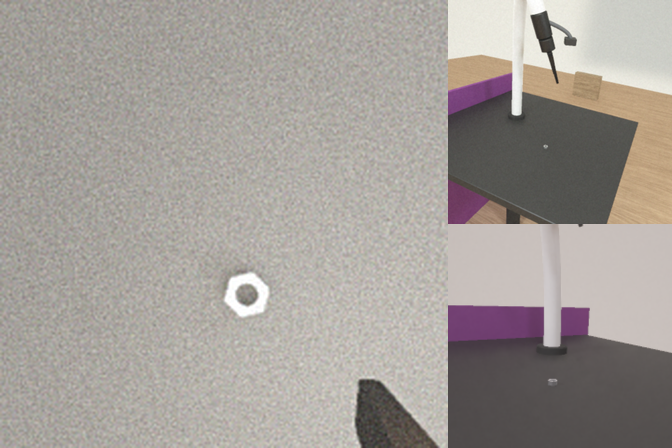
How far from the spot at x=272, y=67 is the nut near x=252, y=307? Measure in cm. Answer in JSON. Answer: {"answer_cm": 10.3}
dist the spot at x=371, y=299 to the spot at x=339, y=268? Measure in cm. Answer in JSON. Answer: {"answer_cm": 1.8}
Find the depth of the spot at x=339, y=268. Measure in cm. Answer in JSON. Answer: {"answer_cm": 41.9}
